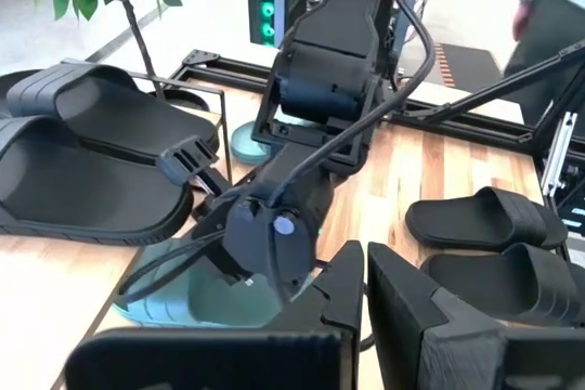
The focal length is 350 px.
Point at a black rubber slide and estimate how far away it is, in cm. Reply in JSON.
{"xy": [485, 221], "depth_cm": 54.9}
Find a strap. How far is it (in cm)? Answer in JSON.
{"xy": [34, 93], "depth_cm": 32.3}
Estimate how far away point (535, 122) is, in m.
0.801
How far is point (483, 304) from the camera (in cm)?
46.6
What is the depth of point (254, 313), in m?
0.429
